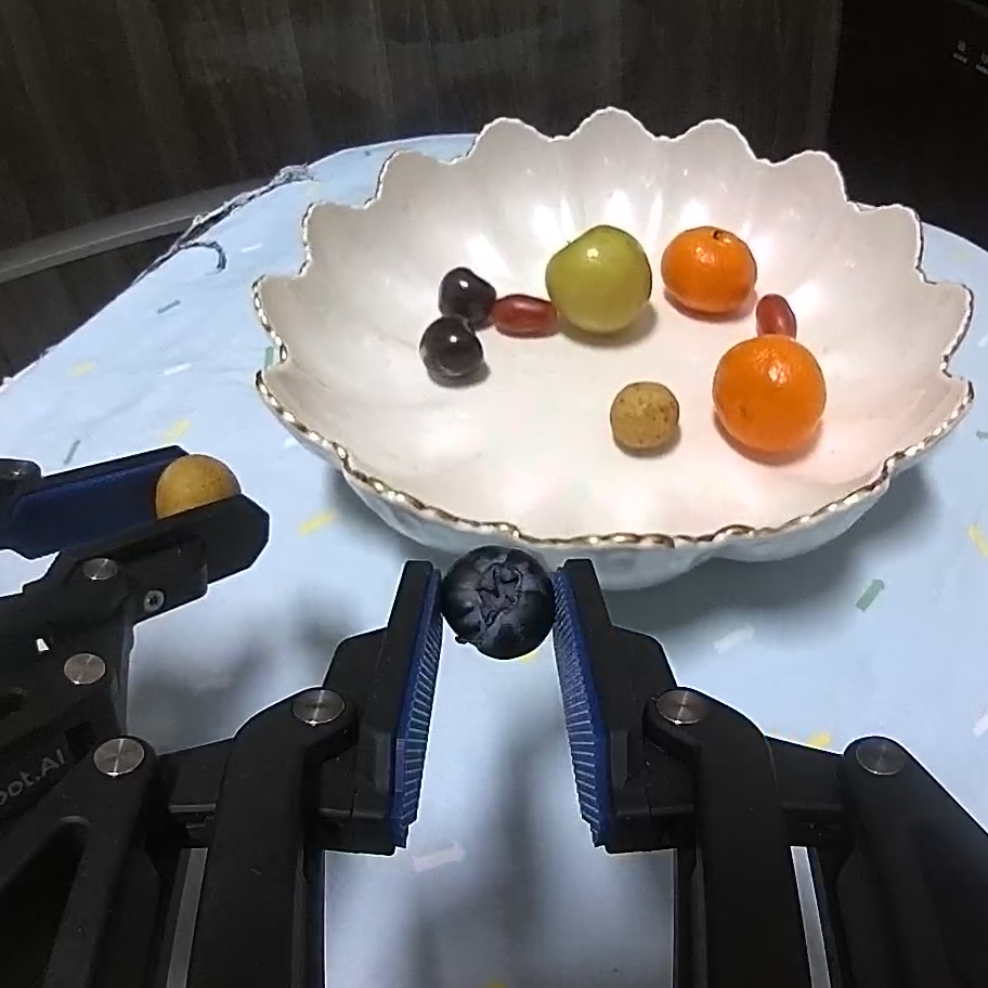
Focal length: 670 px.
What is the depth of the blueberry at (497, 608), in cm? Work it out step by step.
Real size ≈ 2.1 cm
Edges: (497, 546), (497, 659)
Size in pixels = 659 - 546 = 113 px
Depth = focal length · real size / size in pixels = 670 · 2.1 / 113 = 12.5 cm
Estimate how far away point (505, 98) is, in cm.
58.8
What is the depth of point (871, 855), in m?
0.050
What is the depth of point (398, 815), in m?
0.069
